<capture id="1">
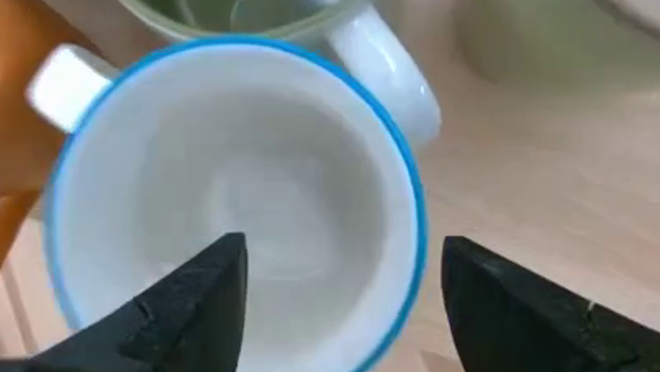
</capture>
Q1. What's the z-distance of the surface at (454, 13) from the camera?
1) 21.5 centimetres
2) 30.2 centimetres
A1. 1) 21.5 centimetres

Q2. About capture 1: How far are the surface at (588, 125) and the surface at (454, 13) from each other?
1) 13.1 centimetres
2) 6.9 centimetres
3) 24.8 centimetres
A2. 2) 6.9 centimetres

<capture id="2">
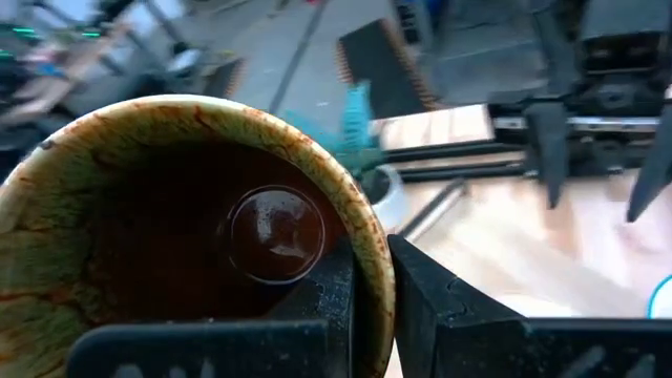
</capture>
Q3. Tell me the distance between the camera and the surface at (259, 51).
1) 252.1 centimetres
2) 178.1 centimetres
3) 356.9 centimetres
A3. 3) 356.9 centimetres

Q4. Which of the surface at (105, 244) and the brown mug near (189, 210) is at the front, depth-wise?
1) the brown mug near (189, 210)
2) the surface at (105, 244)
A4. 2) the surface at (105, 244)

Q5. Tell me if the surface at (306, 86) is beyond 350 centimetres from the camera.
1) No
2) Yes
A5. 1) No

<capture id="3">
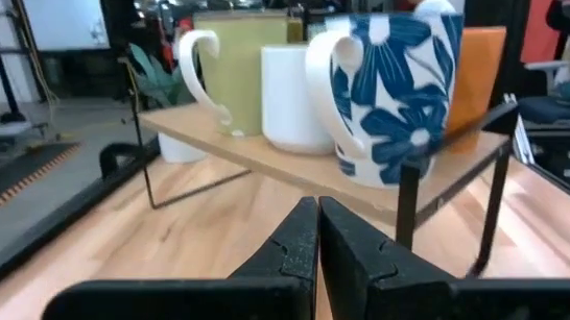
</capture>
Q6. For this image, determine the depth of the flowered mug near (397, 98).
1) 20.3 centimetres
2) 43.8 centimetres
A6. 1) 20.3 centimetres

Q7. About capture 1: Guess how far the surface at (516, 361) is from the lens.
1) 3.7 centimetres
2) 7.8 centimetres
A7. 2) 7.8 centimetres

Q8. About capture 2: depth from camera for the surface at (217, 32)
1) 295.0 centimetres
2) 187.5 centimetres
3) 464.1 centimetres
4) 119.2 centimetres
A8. 3) 464.1 centimetres

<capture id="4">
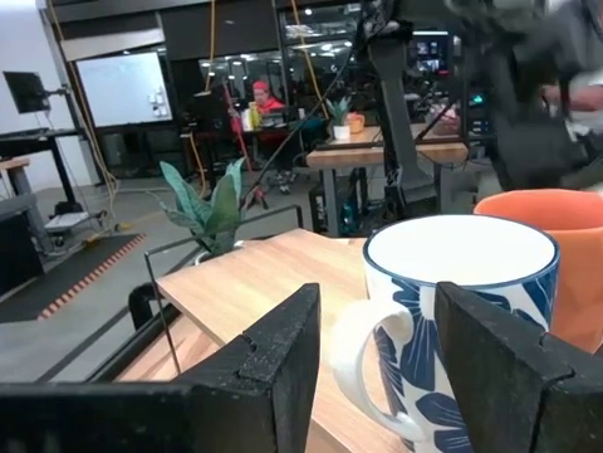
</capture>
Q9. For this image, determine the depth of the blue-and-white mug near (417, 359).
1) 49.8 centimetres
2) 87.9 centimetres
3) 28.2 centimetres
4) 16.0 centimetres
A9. 4) 16.0 centimetres

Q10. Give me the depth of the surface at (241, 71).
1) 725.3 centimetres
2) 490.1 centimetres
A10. 2) 490.1 centimetres

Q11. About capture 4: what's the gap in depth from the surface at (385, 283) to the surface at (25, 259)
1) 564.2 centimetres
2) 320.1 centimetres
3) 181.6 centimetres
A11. 2) 320.1 centimetres

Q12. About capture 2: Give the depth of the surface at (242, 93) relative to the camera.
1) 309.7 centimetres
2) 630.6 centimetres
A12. 1) 309.7 centimetres

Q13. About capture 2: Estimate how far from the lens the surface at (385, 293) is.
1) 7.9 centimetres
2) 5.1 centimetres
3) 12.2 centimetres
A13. 1) 7.9 centimetres

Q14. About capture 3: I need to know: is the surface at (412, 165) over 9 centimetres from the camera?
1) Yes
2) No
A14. 1) Yes

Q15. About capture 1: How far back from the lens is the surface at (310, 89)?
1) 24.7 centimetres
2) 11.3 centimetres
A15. 2) 11.3 centimetres

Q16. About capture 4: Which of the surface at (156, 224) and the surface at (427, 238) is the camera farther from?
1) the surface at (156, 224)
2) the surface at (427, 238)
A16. 1) the surface at (156, 224)

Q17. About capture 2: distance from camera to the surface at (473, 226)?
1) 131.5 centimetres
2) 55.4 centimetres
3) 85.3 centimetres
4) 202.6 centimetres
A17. 2) 55.4 centimetres

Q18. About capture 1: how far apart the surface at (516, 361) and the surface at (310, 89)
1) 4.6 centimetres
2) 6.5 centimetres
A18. 2) 6.5 centimetres

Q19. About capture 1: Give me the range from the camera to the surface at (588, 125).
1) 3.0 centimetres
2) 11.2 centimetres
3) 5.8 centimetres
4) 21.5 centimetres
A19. 4) 21.5 centimetres

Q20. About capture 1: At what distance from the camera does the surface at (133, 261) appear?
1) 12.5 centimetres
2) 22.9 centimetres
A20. 1) 12.5 centimetres

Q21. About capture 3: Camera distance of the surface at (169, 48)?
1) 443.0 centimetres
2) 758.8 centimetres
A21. 1) 443.0 centimetres

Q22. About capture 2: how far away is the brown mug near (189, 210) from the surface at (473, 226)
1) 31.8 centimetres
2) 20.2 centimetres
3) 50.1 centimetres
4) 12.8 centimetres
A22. 3) 50.1 centimetres

